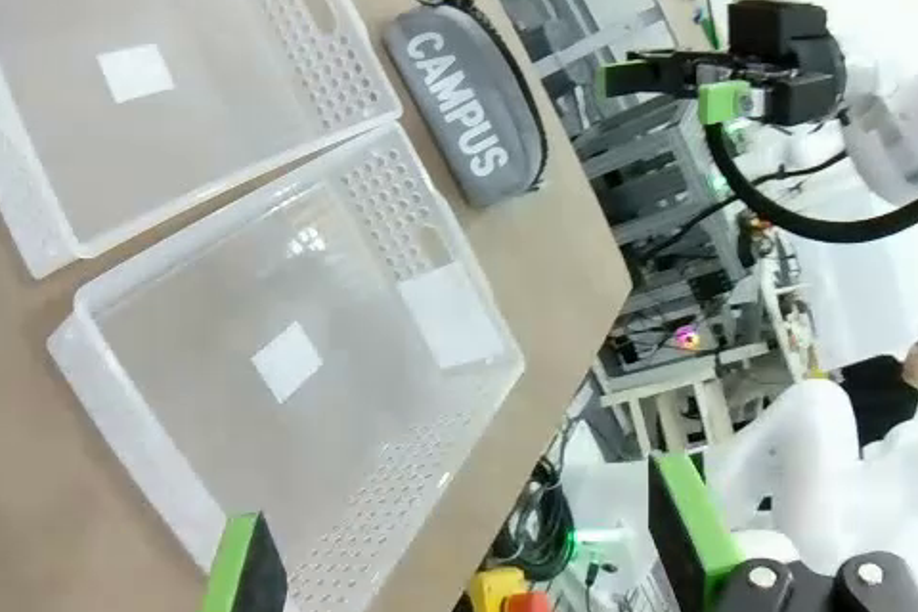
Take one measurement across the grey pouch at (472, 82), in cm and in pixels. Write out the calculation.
True span ~ 9.8 cm
Edge pixels: (421, 110), (512, 61)
Apparent span = sqrt((512 - 421)**2 + (110 - 61)**2) = 103 px
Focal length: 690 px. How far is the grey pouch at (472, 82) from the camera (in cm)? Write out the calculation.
Depth = focal length * true span / apparent span = 690 * 9.8 / 103 = 65.7 cm
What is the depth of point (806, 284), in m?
2.213
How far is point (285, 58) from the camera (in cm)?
50.3
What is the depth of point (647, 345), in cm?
281.4
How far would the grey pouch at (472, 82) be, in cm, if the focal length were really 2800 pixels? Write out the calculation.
Depth = focal length * true span / apparent span = 2800 * 9.8 / 103 = 266.4 cm
